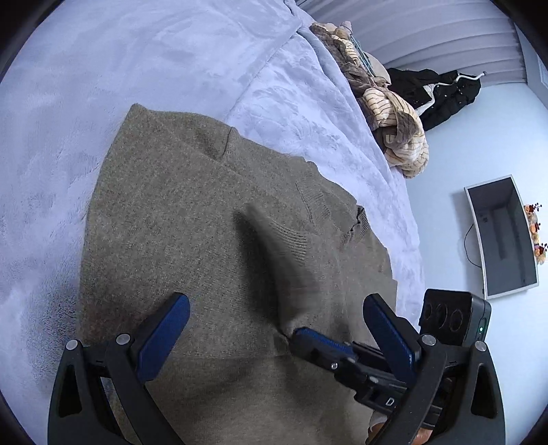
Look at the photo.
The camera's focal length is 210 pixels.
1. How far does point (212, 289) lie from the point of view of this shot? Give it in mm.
Estimated at 133 millimeters.
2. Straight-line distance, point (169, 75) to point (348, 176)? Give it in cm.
Just about 28.2 centimeters.
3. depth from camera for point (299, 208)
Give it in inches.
About 8.2 inches from the camera.
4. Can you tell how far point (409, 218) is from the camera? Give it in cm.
Approximately 54.2 centimeters.
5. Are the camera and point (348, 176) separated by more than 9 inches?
Yes.
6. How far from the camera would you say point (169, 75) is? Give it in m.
The depth is 0.135 meters.
